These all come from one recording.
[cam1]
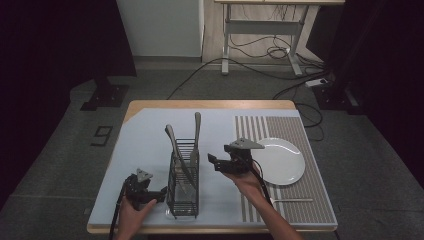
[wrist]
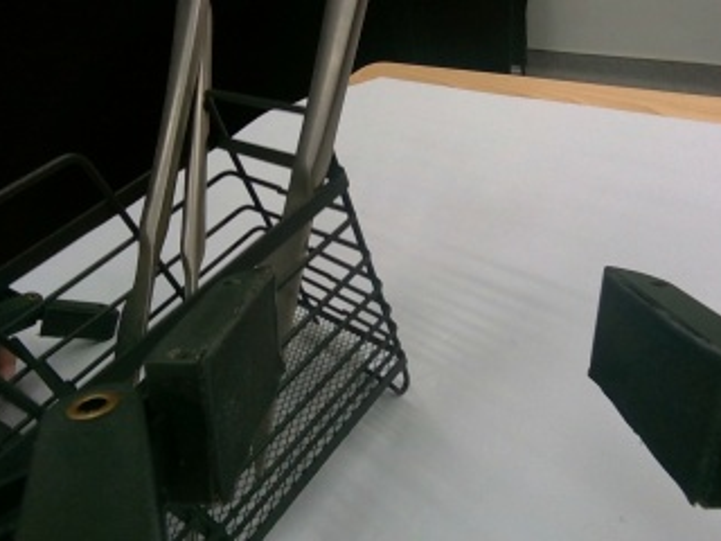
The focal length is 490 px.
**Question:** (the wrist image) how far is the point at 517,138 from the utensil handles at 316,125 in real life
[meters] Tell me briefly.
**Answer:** 0.283 meters or so.

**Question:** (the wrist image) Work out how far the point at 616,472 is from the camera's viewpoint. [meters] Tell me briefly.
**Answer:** 0.191 meters, roughly.

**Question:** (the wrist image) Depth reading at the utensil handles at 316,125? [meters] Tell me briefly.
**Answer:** I'd estimate 0.141 meters.

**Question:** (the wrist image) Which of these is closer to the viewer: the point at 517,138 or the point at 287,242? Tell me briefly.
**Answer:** The point at 287,242 sits closer.

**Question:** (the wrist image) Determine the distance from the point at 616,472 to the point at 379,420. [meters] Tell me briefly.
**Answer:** I get 0.106 meters.

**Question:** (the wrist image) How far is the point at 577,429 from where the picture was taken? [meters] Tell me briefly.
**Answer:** Maybe 0.207 meters.

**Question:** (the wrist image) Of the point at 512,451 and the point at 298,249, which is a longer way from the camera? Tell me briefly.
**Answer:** It's the point at 512,451.

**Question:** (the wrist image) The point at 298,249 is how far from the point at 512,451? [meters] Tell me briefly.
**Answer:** About 0.132 meters.

